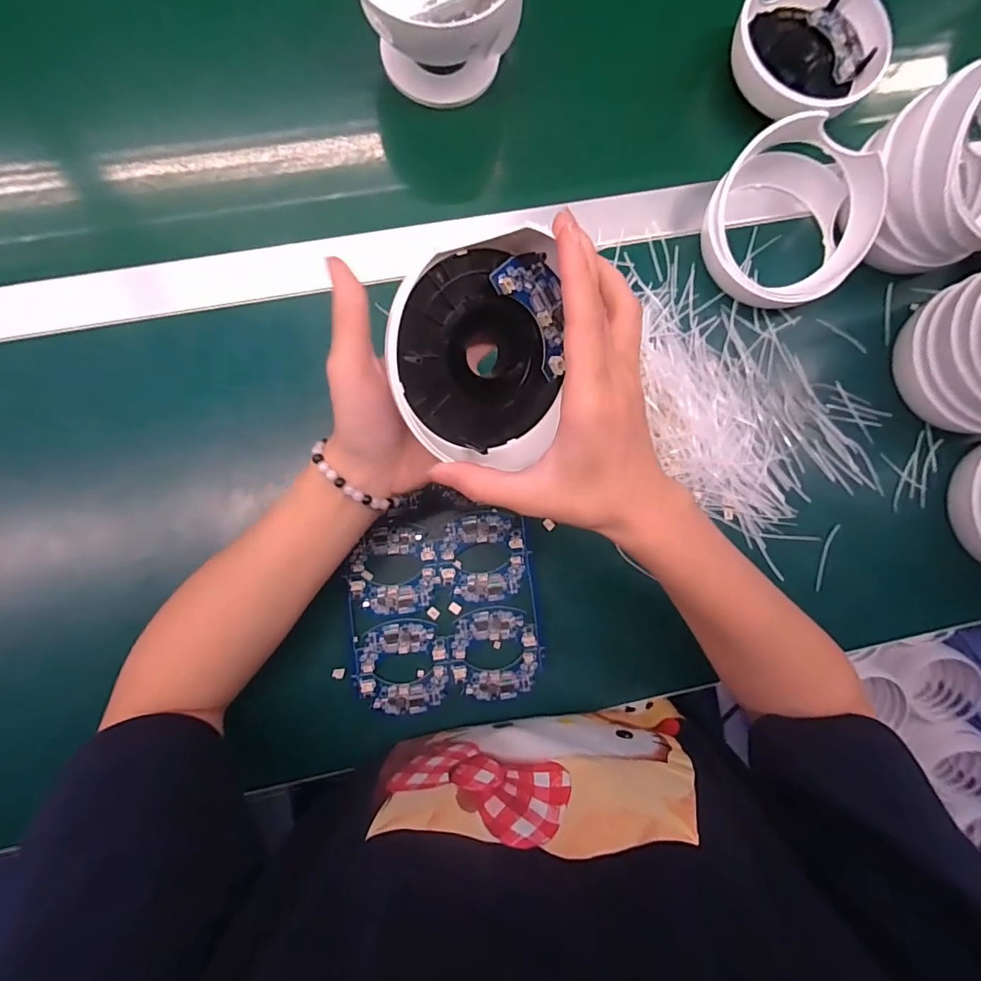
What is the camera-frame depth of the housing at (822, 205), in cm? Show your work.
Edges: (875, 151), (750, 306)
True size parallel to the image plane ≈ 14.8 cm
Apparent size = √((875 − 750)² + (306 − 151)²) = 199 px
Focal length ≈ 490 px
Distance from the camera = focal length × true size ÷ apparent size = 490 × 14.8 ÷ 199 = 36.4 cm
